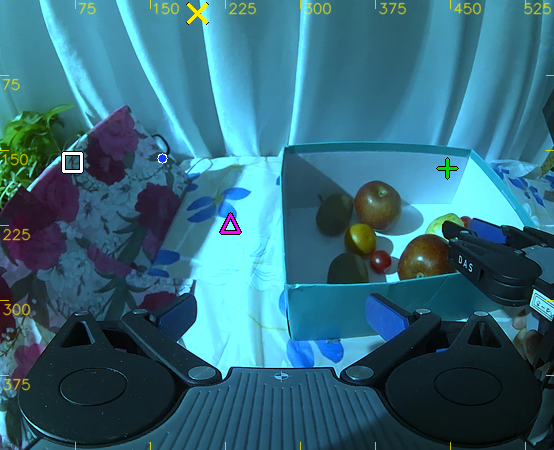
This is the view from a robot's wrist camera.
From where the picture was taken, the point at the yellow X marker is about 32.6 centimetres away.
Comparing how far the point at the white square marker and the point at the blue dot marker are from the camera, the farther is the point at the blue dot marker.
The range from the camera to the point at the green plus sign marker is 33.3 centimetres.
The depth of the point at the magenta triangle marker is 38.9 centimetres.
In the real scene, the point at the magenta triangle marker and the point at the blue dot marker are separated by 16.9 centimetres, point to point.
